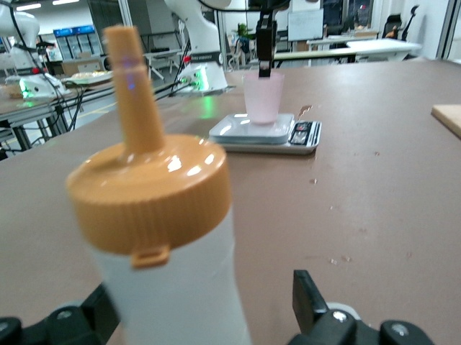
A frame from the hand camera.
<question>Estimate the camera's range to the cup. I need it in cm. Just the number.</question>
<answer>49.0</answer>
<question>Do I correct left or right to get aligned with the cup?</question>
<answer>right</answer>
<question>What's the camera depth reading for the bottle at (151, 195), in cm? Just the number.</question>
<answer>7.2</answer>
<question>Vertical offset of the bottle at (151, 195) w.r.t. gripper axis, tool frame. I need it in cm.</question>
<answer>up by 6.4</answer>
<question>how far is the cup off the gripper line vertically in the hand cam
I need it in cm.</question>
<answer>up by 16.5</answer>
